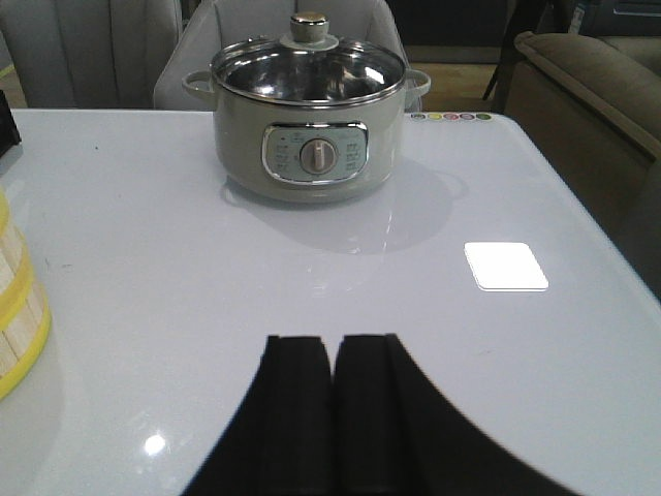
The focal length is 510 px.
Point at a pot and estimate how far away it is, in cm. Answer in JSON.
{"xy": [308, 103], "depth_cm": 53.7}
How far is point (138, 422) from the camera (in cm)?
39.5
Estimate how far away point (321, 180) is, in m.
0.579
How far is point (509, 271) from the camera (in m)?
0.552
